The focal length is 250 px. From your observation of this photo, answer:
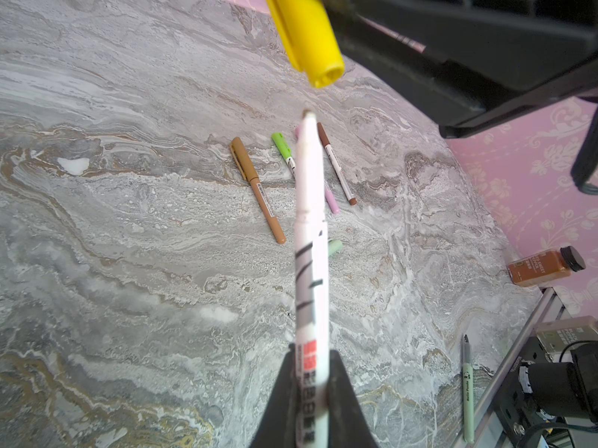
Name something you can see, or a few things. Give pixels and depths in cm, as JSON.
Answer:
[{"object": "yellow cap", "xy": [310, 42], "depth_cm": 6.9}]

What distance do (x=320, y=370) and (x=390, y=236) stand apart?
0.341m

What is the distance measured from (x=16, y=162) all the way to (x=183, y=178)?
12.2cm

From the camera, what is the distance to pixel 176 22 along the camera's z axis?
0.375 m

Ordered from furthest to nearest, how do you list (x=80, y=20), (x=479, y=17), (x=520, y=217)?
(x=520, y=217) → (x=80, y=20) → (x=479, y=17)

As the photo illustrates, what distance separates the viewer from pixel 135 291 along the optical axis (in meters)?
0.218

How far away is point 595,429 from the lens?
291mm

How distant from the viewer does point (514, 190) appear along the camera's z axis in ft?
1.918

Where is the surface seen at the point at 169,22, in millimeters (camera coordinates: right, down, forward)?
(-184, -270, 368)

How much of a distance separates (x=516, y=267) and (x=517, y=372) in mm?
208

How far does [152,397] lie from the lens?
0.194 m

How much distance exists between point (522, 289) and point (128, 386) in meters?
0.662

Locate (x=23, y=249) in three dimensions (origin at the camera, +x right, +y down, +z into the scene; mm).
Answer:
(-202, 18, 200)

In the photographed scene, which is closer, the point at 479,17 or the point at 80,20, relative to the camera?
the point at 479,17

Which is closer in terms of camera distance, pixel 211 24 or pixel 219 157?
pixel 219 157

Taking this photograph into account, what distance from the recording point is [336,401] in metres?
0.069

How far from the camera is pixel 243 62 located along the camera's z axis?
40.2cm

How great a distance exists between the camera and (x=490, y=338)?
0.387 m
